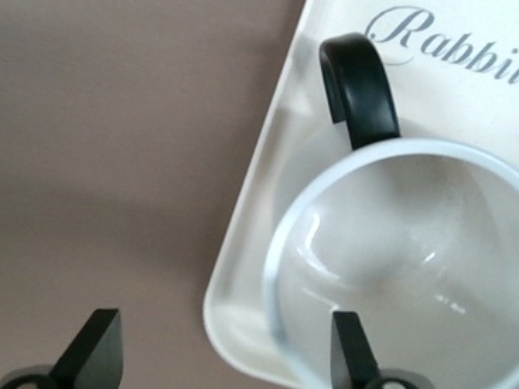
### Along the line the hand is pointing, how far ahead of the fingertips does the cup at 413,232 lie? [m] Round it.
0.09 meters

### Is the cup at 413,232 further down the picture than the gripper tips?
no

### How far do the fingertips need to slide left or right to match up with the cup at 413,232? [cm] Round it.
right 8 centimeters

